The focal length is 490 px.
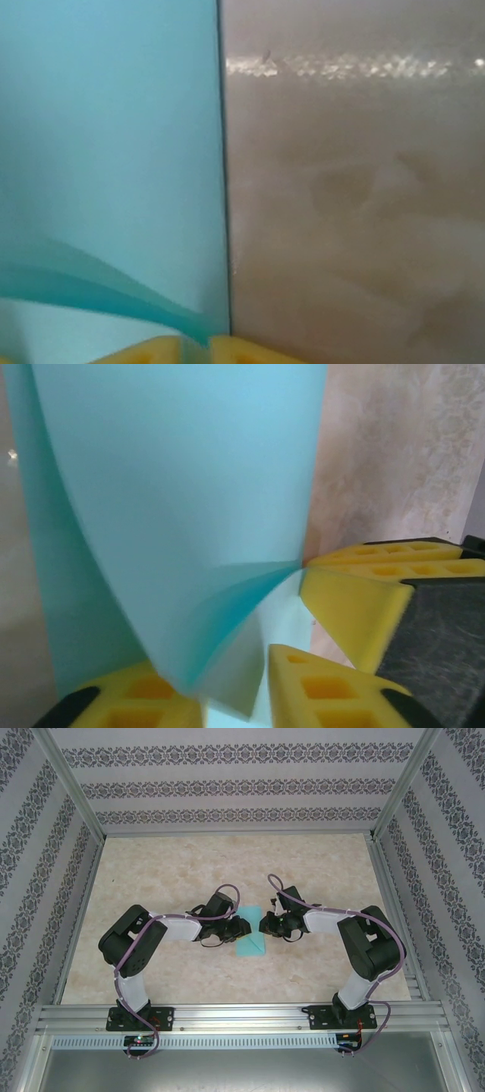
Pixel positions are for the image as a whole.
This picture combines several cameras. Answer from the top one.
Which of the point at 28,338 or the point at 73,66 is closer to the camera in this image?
the point at 73,66

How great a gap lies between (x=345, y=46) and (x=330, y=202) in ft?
0.078

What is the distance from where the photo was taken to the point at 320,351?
0.283 feet

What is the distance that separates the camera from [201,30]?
0.268ft

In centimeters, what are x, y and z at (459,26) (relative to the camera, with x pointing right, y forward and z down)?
(2.7, 6.4, -2.0)

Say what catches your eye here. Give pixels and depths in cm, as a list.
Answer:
- paper (69, 96): 9.8 cm

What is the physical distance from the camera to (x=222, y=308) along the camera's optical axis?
93mm

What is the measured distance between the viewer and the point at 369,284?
7.9 centimetres

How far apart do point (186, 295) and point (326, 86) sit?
4.8cm

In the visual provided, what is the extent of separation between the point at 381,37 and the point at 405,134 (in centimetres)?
1.4

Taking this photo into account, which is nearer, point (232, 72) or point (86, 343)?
point (232, 72)

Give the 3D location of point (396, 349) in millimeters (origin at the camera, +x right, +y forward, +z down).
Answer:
(24, 79, 26)

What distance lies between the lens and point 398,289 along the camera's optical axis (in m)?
0.077

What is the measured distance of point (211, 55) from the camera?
8.2 centimetres

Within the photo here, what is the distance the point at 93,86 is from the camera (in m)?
0.094

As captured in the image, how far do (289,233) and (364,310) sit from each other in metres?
0.017

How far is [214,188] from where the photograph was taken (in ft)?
0.288
